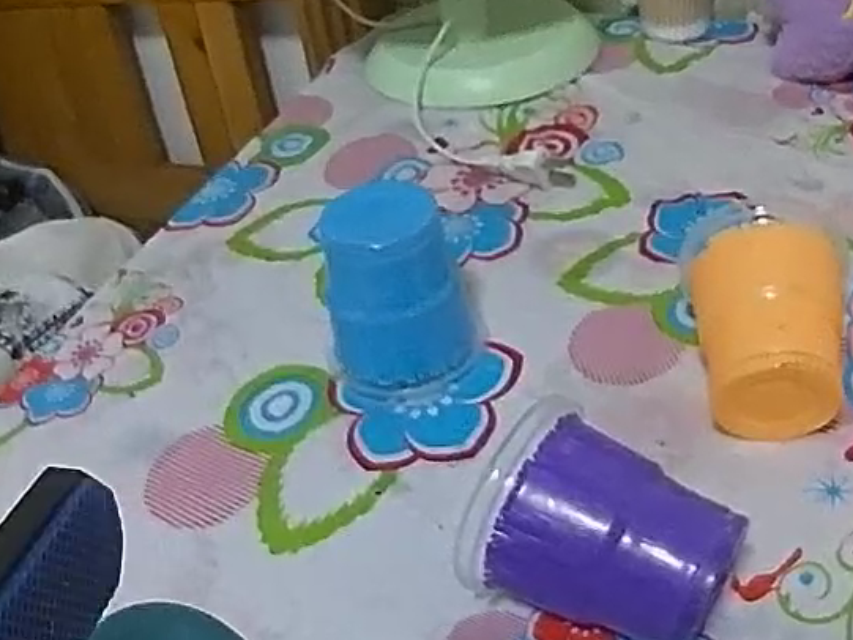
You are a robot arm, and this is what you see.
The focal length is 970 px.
Q: If the image were rotated 180 degrees, which side of the blue cup at x=399, y=308 would the orange cup at x=767, y=279 be on, right or left?
A: left
Q: To slide the purple cup at x=574, y=520 toward the centre of the photo, which side of it should you push on, left or right?
A: right
Q: Sweeping your eyes across from the right edge, would the orange cup at x=767, y=279 be seen before or after the midpoint?
A: before
Q: If I poke the left side of the blue cup at x=399, y=308, as seen in the image, does it move closer to the purple cup at x=574, y=520?
A: yes
Q: In OpenGL-style texture coordinates with v = 0 at the bottom of the image, which has the greater v, the purple cup at x=574, y=520 or the orange cup at x=767, y=279?
A: the orange cup
